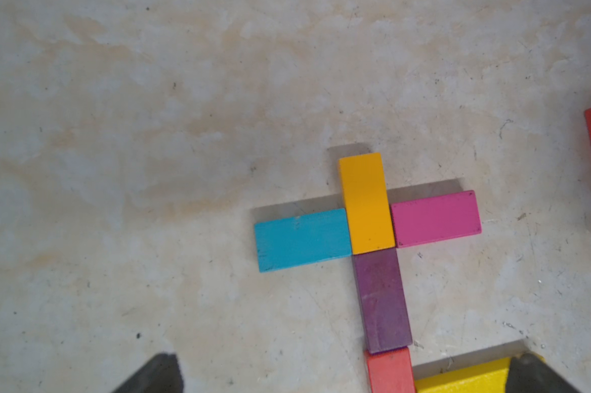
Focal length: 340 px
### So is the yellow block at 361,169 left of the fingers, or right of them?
Right.

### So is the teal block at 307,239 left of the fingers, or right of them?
Left.

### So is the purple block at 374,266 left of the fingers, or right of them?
Right.

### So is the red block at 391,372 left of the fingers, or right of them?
Right.

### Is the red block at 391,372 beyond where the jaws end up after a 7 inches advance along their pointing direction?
No.

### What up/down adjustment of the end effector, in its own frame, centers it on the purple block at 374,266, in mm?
Down 64 millimeters.

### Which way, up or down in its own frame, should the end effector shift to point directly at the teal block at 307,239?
Down.

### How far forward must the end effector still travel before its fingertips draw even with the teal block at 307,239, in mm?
111 millimeters.

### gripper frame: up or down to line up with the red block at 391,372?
Down.

